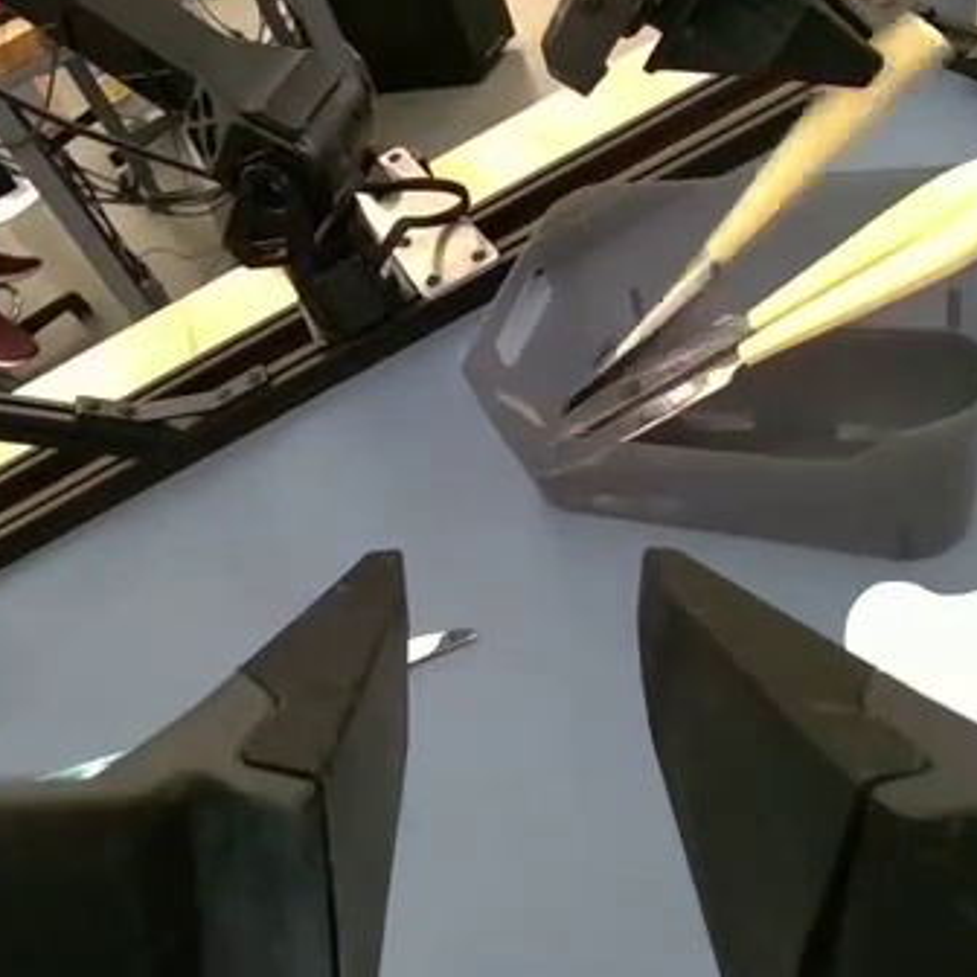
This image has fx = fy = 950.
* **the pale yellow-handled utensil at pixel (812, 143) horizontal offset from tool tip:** right: 12.6 cm
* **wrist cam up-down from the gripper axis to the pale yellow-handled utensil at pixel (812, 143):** up: 3.9 cm
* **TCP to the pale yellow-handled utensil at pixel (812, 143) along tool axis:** 25.8 cm
